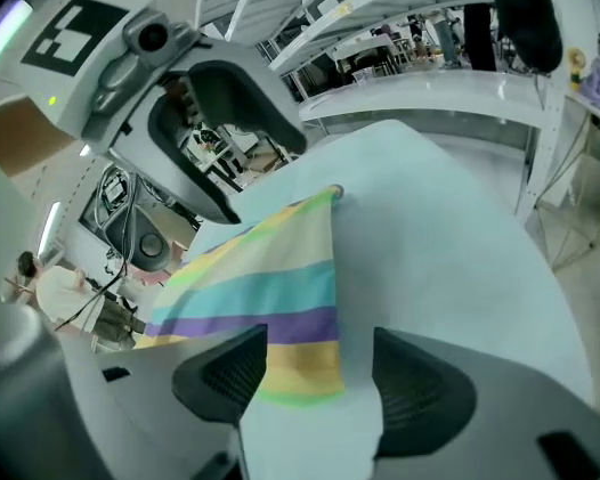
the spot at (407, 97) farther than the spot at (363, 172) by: 218 mm.
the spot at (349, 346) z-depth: 128 mm.
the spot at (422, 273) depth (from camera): 128 mm.
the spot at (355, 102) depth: 692 mm.
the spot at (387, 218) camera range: 184 mm.
